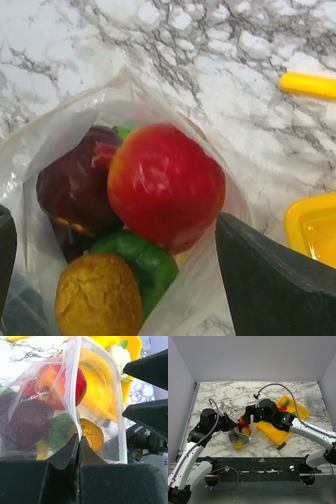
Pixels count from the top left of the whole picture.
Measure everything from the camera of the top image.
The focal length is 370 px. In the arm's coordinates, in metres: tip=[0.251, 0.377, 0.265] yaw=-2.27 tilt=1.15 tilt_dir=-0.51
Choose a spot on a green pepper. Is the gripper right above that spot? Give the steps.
Green pepper: pixel (136, 265)
Where the gripper would land: (174, 237)
Offset right in the image ≈ -0.031 m
Offset up in the image ≈ -0.017 m
Image right, in the arm's axes = (cos(yaw), sin(yaw)) = (cos(-2.27), sin(-2.27)) = (-0.644, -0.765)
Image up, in the arm's axes = (-sin(yaw), cos(yaw)) = (0.765, -0.644)
Move = offset right · image right + offset up · image up = -0.031 · (-0.644, -0.765) + (-0.017) · (0.765, -0.644) = (0.007, 0.035) m
Goal = tip + move = (0.251, 0.377) + (0.007, 0.035) = (0.258, 0.412) m
Length of the move = √(0.007² + 0.035²) = 0.036 m
Lined up (within 0.02 m)? 0.036 ≥ 0.02, so no
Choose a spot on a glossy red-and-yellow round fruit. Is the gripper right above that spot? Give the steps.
Glossy red-and-yellow round fruit: pixel (165, 183)
Where the gripper would land: (174, 237)
Offset right in the image ≈ 0.004 m
Offset up in the image ≈ 0.028 m
Image right, in the arm's axes = (cos(yaw), sin(yaw)) = (cos(-2.27), sin(-2.27)) = (-0.644, -0.765)
Image up, in the arm's axes = (-sin(yaw), cos(yaw)) = (0.765, -0.644)
Move = offset right · image right + offset up · image up = 0.004 · (-0.644, -0.765) + 0.028 · (0.765, -0.644) = (0.019, -0.021) m
Goal = tip + move = (0.251, 0.377) + (0.019, -0.021) = (0.270, 0.356) m
Length of the move = √(0.019² + (-0.021)²) = 0.028 m
Lined up (within 0.02 m)? 0.028 ≥ 0.02, so no
